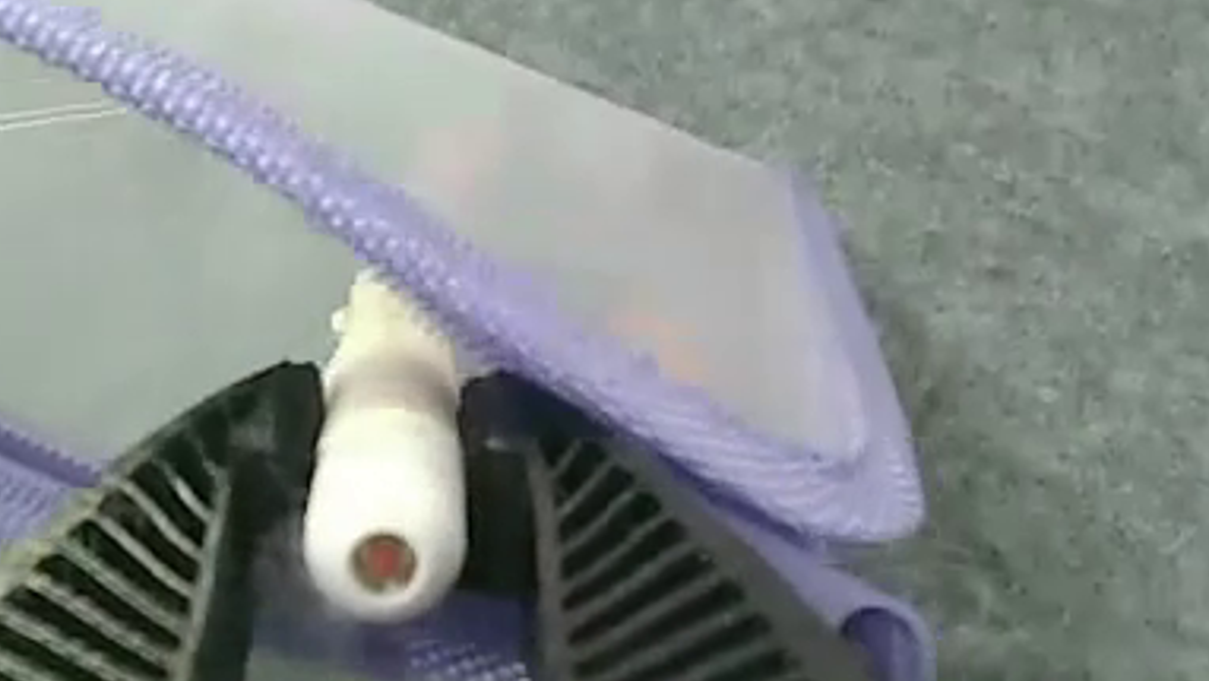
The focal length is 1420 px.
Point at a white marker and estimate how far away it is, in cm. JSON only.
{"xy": [387, 527], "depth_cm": 11.0}
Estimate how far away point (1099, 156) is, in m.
0.320
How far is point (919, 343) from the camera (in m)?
0.288
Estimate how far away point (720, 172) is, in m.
0.310
